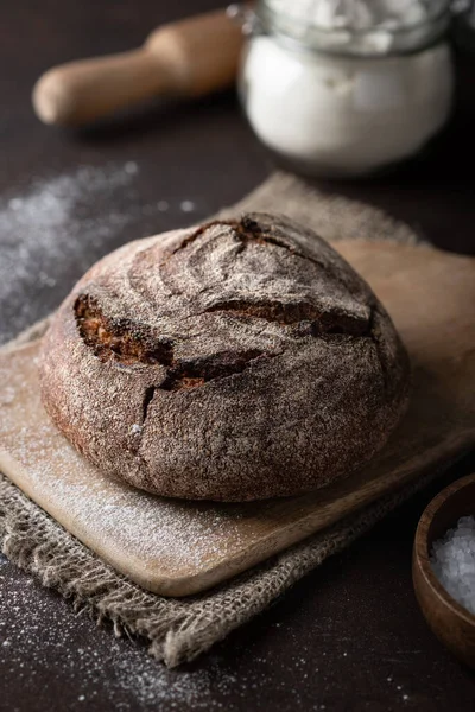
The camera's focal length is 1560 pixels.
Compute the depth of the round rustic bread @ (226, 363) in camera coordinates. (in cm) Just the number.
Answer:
79.8
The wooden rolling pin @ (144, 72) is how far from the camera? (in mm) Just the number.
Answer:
1173
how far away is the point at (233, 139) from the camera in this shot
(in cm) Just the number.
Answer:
118.9
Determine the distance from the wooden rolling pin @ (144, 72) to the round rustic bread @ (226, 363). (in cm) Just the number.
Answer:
43.8
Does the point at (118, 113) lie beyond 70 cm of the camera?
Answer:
yes
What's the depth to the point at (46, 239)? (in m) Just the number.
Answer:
1.057
